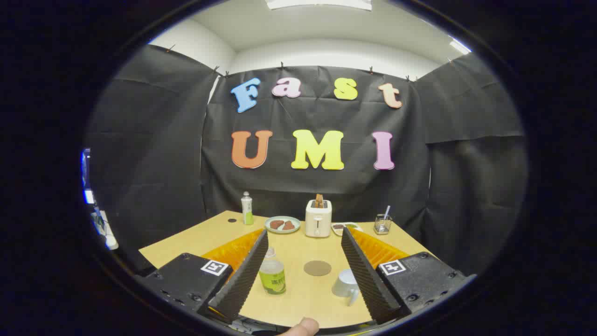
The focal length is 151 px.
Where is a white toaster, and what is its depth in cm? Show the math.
Position in the image: (318, 218)
Edges: (304, 218), (331, 218)
Apparent size = 331 - 304 = 27 px
Physical size ≈ 12.6 cm
Distance = focal length × physical size / apparent size = 151 × 12.6 / 27 = 70.5 cm
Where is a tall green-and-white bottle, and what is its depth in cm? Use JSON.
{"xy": [247, 208], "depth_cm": 77.6}
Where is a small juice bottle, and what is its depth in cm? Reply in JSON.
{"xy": [272, 276], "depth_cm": 24.3}
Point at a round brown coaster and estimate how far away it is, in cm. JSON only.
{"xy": [317, 267], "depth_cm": 41.1}
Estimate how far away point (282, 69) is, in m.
1.03
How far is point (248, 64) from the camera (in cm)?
106.4
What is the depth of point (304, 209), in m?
0.96
